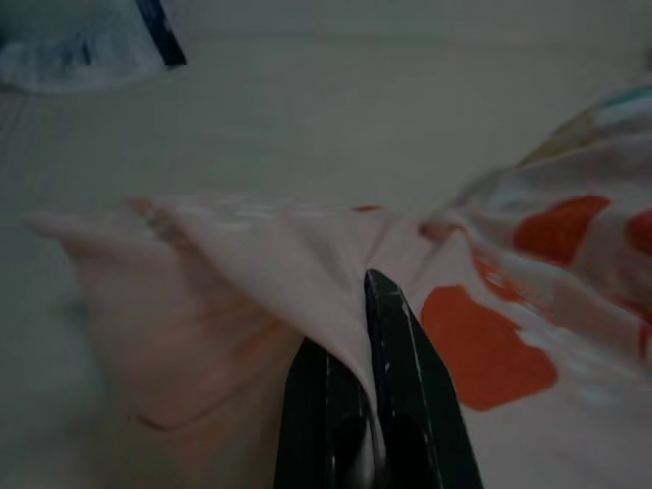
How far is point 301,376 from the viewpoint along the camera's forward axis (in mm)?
73

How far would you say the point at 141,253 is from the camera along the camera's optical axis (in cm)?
14.8

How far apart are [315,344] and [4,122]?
0.831m

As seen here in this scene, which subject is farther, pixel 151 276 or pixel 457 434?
pixel 151 276

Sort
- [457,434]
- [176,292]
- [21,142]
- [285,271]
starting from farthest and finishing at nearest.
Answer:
[21,142], [176,292], [285,271], [457,434]

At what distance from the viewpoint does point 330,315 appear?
84 millimetres

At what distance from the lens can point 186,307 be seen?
13.6 centimetres

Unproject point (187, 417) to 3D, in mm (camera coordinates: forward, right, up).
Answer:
(126, -43, -53)

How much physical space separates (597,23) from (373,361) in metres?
1.130

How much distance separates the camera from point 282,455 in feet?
0.205

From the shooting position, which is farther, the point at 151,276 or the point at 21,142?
the point at 21,142

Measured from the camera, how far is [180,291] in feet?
0.453

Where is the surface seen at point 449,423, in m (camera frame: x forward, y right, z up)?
(0.064, 0.019, -0.028)

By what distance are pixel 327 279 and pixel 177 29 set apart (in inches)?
34.85

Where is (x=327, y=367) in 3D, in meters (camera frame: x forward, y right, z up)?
(0.074, 0.000, -0.022)

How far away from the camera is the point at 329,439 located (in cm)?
6.3

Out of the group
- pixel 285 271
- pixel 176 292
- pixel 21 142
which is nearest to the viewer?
pixel 285 271

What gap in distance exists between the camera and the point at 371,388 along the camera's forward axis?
0.071m

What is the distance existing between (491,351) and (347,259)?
0.187 ft

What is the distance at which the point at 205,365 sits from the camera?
0.128 m

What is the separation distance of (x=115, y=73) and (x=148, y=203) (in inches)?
28.80

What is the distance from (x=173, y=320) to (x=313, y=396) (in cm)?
8.3

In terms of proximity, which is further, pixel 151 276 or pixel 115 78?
pixel 115 78
